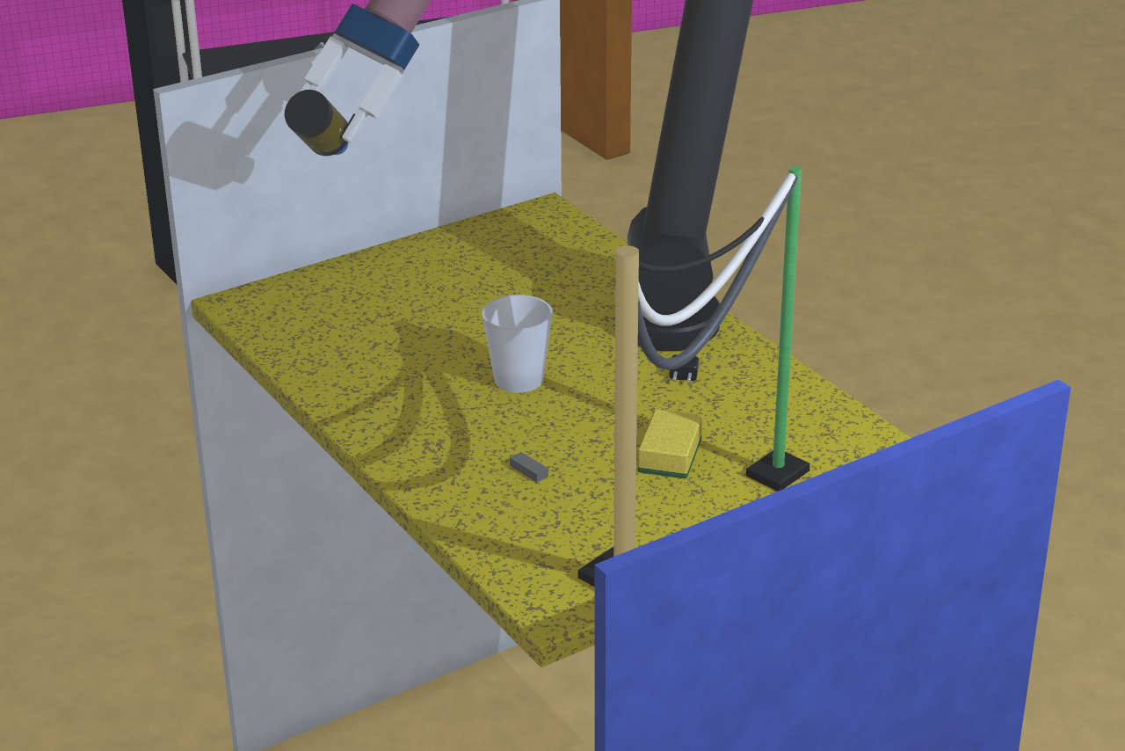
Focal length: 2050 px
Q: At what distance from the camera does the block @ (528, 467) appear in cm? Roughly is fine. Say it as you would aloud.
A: two hundred fifty centimetres
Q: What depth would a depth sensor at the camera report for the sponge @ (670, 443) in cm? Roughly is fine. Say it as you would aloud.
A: two hundred fifty-one centimetres
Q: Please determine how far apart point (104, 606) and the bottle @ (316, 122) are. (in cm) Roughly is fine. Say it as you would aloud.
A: one hundred forty-one centimetres
